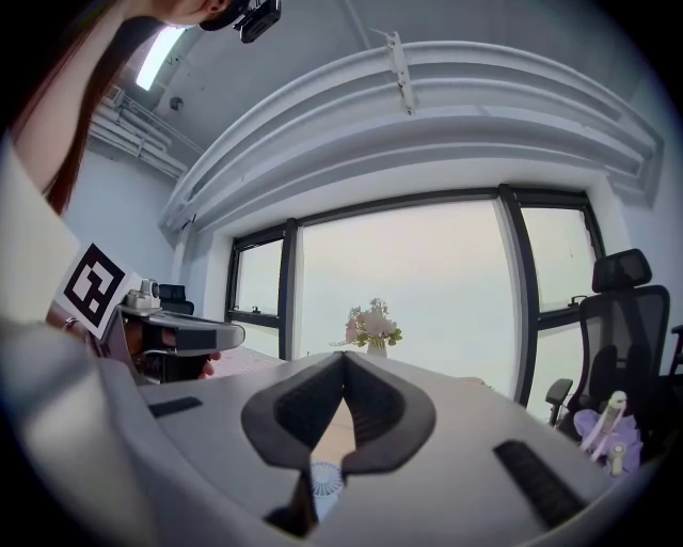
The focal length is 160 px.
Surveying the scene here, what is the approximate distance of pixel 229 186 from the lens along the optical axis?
112.1 centimetres

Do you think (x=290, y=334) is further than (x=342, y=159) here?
Yes

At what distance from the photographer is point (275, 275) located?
1446 mm

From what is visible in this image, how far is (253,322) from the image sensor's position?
1.43m

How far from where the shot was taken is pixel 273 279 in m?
1.45

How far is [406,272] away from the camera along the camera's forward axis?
3.365ft

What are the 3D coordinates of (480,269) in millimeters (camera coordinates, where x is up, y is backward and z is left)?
(26, -839, -852)

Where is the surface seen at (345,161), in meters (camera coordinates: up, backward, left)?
(0.746, -0.948, -0.001)

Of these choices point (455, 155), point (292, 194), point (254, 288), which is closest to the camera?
point (455, 155)

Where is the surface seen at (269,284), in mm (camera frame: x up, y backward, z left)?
(-104, -1465, 728)

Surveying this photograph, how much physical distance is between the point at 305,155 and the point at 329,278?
36.39 inches

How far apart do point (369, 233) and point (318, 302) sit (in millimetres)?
666

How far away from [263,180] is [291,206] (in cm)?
38.0

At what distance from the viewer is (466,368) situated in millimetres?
767

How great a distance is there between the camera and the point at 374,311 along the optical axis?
1.546 ft

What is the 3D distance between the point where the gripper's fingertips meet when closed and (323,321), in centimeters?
115.2

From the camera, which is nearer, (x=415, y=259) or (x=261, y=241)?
(x=415, y=259)

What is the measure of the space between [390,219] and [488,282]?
789 millimetres

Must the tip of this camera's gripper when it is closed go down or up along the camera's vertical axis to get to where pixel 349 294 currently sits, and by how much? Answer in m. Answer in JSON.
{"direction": "down", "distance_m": 0.095}

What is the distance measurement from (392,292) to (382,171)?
29.55 inches

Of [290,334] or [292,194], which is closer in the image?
[292,194]

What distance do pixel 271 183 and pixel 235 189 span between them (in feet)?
1.18

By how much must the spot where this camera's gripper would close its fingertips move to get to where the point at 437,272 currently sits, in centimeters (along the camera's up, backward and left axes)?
(5.9, -84.1, -59.2)

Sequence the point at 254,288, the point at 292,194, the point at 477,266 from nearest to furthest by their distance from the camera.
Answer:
the point at 477,266, the point at 292,194, the point at 254,288

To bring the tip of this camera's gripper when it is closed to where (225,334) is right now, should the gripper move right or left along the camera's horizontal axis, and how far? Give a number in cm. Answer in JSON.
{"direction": "left", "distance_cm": 11.8}

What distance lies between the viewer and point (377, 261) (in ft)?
3.67

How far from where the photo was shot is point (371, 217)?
119.2 centimetres
